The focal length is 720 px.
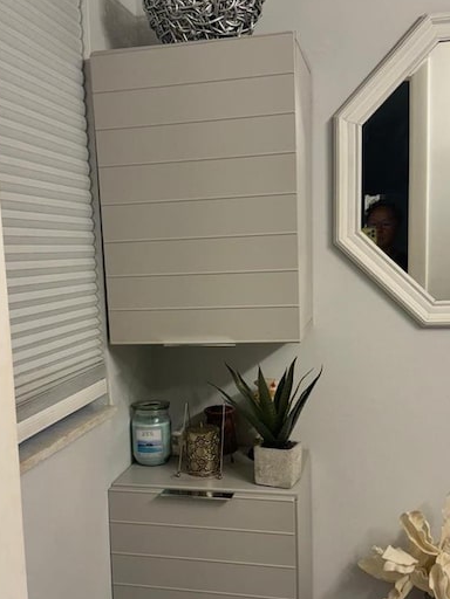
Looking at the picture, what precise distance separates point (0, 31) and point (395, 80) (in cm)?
84

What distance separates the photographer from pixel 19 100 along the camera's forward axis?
3.71 feet

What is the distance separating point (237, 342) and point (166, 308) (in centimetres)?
15

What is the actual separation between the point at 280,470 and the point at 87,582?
16.9 inches

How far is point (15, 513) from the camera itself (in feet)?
2.63

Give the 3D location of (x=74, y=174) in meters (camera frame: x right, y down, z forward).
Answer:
(-0.28, -0.23, 1.34)

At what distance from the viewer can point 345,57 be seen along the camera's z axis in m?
1.59

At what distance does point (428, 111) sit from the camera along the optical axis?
1563 mm

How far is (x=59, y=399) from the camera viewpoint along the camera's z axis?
1222 millimetres

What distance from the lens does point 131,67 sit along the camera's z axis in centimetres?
135

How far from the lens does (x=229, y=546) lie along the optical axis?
1.42 metres

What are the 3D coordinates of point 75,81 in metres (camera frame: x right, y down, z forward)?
(-0.28, -0.40, 1.36)

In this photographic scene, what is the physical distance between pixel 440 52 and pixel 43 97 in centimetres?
84

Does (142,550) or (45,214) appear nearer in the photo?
(45,214)

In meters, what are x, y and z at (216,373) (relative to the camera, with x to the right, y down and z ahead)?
(-0.02, 0.18, 1.70)

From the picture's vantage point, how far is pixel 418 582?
4.98 feet

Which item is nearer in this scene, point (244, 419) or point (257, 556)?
point (257, 556)

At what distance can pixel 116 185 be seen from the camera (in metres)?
1.39

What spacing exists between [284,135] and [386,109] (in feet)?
1.21

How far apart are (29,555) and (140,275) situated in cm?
56

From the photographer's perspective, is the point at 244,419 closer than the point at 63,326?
No
